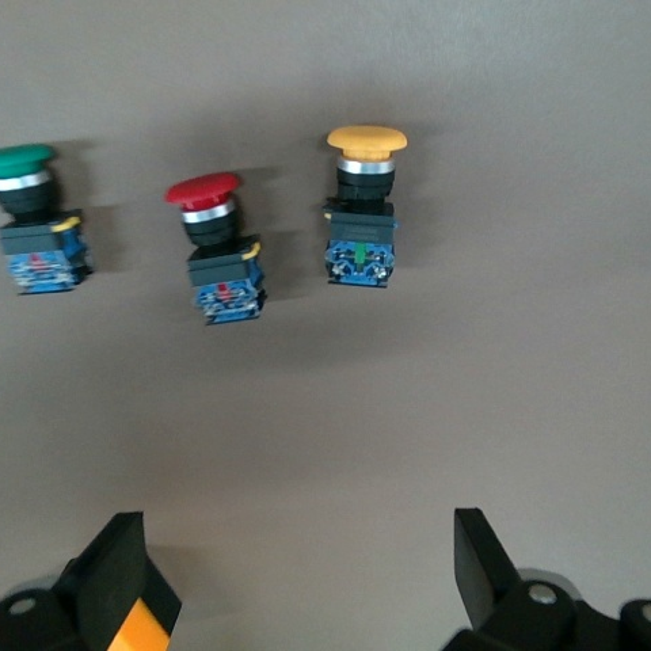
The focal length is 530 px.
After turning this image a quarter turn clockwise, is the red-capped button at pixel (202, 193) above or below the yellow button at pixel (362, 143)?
above
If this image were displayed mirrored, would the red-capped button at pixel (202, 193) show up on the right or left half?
right
